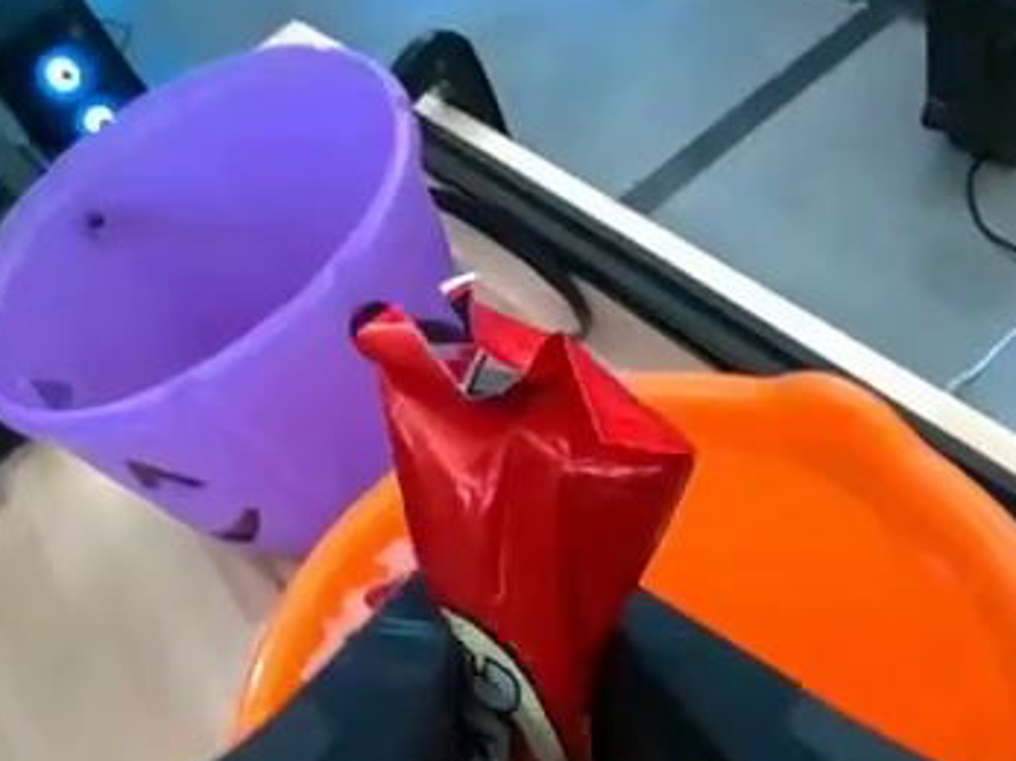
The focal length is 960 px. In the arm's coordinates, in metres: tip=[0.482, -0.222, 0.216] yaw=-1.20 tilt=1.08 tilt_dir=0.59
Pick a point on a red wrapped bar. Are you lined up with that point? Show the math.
Red wrapped bar: pixel (525, 598)
Spot straight below the gripper: (539, 622)
Gap right in the image ≈ 0.005 m
Gap up in the image ≈ -0.011 m, ignoring height (the point only appears above the landing spot because of the viewpoint)
Image right, in the arm's axes = (cos(yaw), sin(yaw)) = (cos(-1.20), sin(-1.20)) = (0.362, -0.932)
Image up, in the arm's axes = (-sin(yaw), cos(yaw)) = (0.932, 0.362)
Move = gap right × image right + gap up × image up = 0.005 × (0.362, -0.932) + (-0.011) × (0.932, 0.362) = (-0.008, -0.009) m
New position = tip + move = (0.482, -0.222) + (-0.008, -0.009) = (0.474, -0.231) m
Distance to move = √((-0.008)² + (-0.009)²) = 0.012 m
Lined up (within 0.02 m)? 0.012 < 0.02, so yes
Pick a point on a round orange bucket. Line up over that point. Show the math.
Round orange bucket: pixel (920, 566)
Spot straight below the gripper: (539, 622)
Gap right in the image ≈ 0.054 m
Gap up in the image ≈ 0.050 m
Image right, in the arm's axes = (cos(yaw), sin(yaw)) = (cos(-1.20), sin(-1.20)) = (0.362, -0.932)
Image up, in the arm's axes = (-sin(yaw), cos(yaw)) = (0.932, 0.362)
Move = gap right × image right + gap up × image up = 0.054 × (0.362, -0.932) + 0.050 × (0.932, 0.362) = (0.066, -0.032) m
New position = tip + move = (0.482, -0.222) + (0.066, -0.032) = (0.548, -0.254) m
Distance to move = √(0.066² + (-0.032)²) = 0.073 m
Lined up before moving (within 0.02 m)? 0.073 ≥ 0.02, so no
